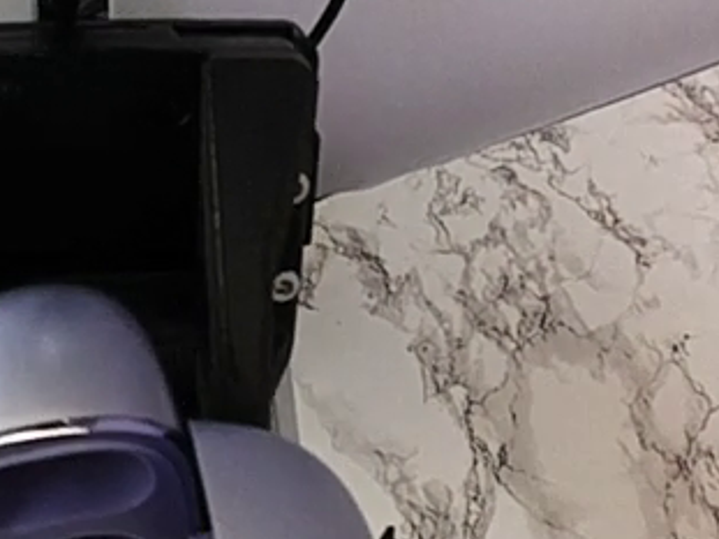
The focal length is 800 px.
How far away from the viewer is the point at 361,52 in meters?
0.642

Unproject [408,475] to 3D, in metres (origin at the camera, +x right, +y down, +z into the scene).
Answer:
(0.026, 0.108, 0.411)

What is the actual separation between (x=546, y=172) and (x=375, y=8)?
19.2 cm

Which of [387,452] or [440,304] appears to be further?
[440,304]

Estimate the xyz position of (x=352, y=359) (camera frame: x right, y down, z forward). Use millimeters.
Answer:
(-4, 55, 489)

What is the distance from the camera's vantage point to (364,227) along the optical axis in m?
0.587

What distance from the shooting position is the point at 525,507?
0.377 meters

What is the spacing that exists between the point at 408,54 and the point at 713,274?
1.054 feet

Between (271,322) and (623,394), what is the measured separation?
0.334 metres

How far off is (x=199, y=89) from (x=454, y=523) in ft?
0.972

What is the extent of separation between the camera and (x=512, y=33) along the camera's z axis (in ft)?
2.146

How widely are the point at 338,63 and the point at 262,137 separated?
53.6cm

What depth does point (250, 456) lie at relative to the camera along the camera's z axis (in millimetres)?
82

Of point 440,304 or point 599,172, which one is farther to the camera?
point 599,172

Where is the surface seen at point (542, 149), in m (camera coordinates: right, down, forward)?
(0.140, -0.090, 0.595)

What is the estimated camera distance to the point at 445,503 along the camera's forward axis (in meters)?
0.392

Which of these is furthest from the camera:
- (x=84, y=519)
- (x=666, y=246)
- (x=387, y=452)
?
(x=666, y=246)

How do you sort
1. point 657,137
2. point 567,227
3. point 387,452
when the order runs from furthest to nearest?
point 657,137
point 567,227
point 387,452

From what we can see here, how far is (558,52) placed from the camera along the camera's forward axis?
0.672 m

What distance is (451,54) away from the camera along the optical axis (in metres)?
0.656

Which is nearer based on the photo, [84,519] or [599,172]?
[84,519]

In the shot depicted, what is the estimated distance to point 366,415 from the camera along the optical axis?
45.1 cm

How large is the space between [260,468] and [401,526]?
0.328 m
